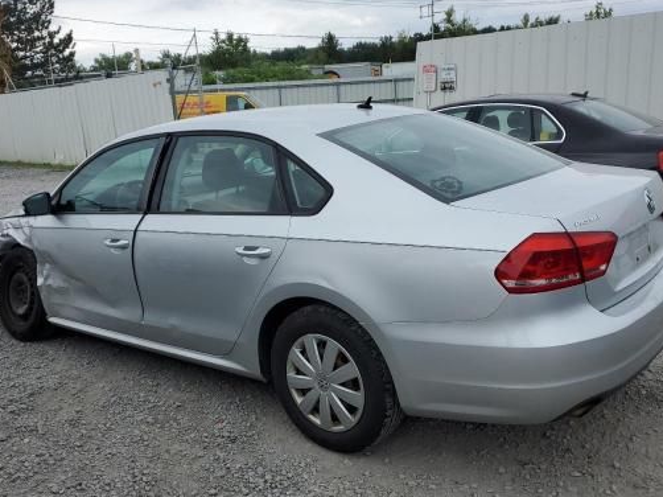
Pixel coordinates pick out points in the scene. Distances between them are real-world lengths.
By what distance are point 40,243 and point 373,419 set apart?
2.72 m

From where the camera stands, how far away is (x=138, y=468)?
331cm

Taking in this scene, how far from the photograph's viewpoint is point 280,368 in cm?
334

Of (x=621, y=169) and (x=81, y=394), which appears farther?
(x=81, y=394)

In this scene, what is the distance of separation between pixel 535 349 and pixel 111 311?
262 cm

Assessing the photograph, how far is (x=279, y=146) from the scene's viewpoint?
11.3ft

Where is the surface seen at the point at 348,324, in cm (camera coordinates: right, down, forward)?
(7, 32, 302)

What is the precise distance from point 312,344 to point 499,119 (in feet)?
15.6

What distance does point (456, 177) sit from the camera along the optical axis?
317 cm

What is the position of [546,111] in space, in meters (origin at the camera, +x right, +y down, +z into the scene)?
(2.03, -1.29, 6.80)

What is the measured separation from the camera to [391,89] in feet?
95.6

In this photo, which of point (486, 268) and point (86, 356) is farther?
point (86, 356)

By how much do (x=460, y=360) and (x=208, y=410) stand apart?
5.55 feet

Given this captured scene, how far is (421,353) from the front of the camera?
9.18 feet

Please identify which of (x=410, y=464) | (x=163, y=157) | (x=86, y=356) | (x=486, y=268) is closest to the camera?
(x=486, y=268)

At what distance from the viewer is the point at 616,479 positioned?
9.74ft

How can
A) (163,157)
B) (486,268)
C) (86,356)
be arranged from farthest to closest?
(86,356) → (163,157) → (486,268)

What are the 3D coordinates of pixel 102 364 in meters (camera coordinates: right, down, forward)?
(-1.49, 0.75, 4.61)

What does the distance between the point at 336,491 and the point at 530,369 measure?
3.35 feet

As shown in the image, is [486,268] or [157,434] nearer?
[486,268]

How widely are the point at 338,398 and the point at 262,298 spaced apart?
0.58 metres

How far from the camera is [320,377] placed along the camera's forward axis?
3.18 metres

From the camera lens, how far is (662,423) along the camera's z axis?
3.37 m
